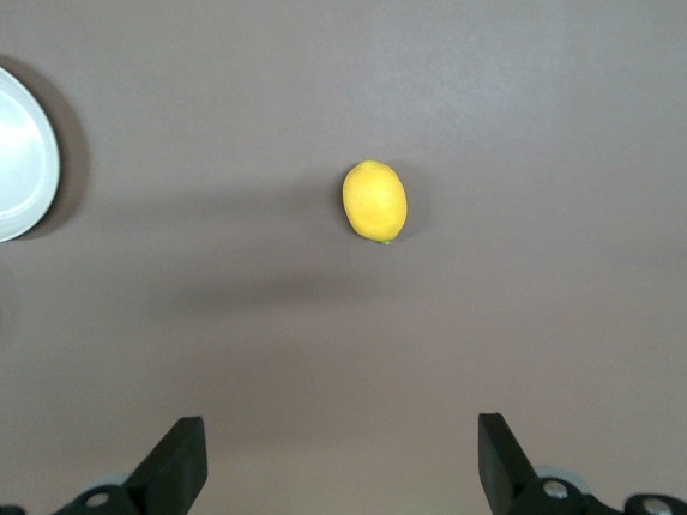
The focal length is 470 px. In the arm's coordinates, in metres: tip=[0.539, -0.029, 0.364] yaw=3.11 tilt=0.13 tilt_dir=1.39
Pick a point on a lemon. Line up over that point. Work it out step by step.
Lemon: at (374, 191)
Going straight down, the gripper lands at: (364, 237)
Error right in the image ≈ 0.010 m
Error up in the image ≈ 0.048 m
Image right, in the arm's axes = (cos(yaw), sin(yaw)) = (cos(3.11), sin(3.11)) = (-1.000, 0.032)
Image up, in the arm's axes = (-sin(yaw), cos(yaw)) = (-0.032, -1.000)
Move = error right × image right + error up × image up = 0.010 × (-1.000, 0.032) + 0.048 × (-0.032, -1.000) = (-0.012, -0.048) m
Goal = tip + move = (0.539, -0.029) + (-0.012, -0.048) = (0.527, -0.077) m
Length of the move = √((-0.012)² + (-0.048)²) = 0.049 m
Lined up before the move (within 0.02 m)? 0.049 ≥ 0.02, so no
